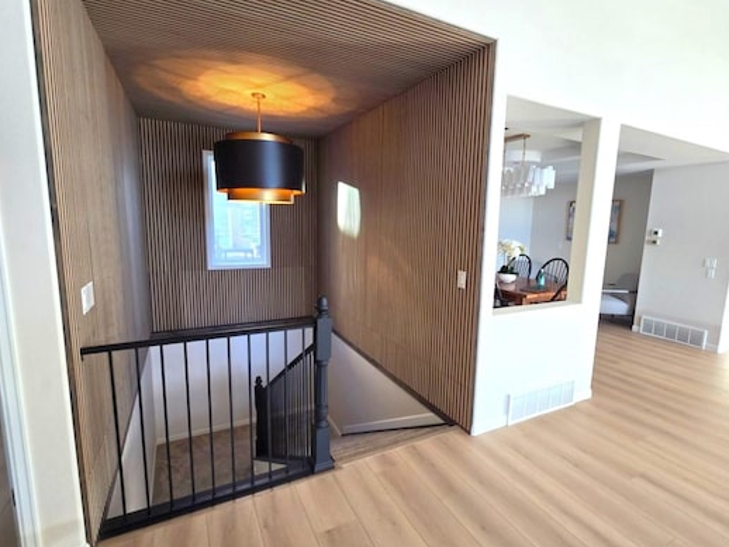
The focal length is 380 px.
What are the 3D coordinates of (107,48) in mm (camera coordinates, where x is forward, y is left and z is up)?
(2640, 1665, 1474)

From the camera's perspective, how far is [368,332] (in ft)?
13.6

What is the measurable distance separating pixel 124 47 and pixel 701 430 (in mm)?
4916

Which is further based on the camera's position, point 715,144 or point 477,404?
point 715,144

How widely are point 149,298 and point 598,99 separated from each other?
521cm

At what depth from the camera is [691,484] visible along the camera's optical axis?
207cm

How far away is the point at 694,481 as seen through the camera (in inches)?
82.4

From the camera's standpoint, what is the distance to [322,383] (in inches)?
91.5

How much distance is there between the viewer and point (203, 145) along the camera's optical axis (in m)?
5.04

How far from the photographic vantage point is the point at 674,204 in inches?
188

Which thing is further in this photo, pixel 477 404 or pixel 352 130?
pixel 352 130

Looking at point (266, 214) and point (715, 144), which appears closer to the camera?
point (715, 144)

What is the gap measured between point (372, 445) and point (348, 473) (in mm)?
581

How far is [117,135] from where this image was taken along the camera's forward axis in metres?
3.13

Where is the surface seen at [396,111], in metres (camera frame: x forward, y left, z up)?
(3.38, -0.30, 1.45)

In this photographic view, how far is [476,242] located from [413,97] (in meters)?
1.44

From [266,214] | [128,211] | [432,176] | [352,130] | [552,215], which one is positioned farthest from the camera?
[552,215]

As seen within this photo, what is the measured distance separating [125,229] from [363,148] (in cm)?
231

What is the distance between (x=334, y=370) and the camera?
16.7 ft

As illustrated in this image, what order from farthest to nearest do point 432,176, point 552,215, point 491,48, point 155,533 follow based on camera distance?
point 552,215
point 432,176
point 491,48
point 155,533

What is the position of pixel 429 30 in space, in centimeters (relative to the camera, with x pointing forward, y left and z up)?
(219, -39, 142)

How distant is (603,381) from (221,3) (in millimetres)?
4249

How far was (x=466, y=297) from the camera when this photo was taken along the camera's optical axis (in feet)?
8.63
